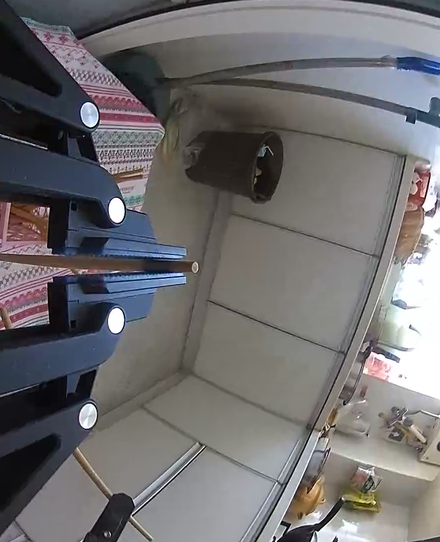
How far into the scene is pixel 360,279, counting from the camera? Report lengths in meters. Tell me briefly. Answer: Somewhere near 1.045 meters.
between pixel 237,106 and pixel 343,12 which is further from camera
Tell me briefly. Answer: It's pixel 237,106.
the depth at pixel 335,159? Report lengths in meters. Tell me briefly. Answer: Somewhere near 1.042 meters.
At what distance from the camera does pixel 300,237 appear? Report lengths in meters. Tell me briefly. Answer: Pixel 300,237 sits about 1.143 meters away.
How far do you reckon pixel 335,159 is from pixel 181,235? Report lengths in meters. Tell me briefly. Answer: Close to 0.670 meters.
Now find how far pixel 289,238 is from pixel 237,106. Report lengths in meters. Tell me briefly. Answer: About 0.540 meters, straight-line.
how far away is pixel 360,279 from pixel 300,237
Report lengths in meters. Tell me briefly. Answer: My estimate is 0.284 meters.
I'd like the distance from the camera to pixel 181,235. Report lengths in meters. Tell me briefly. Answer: Somewhere near 1.211 meters.
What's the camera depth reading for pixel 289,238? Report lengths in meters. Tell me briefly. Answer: 1.167 meters, roughly.
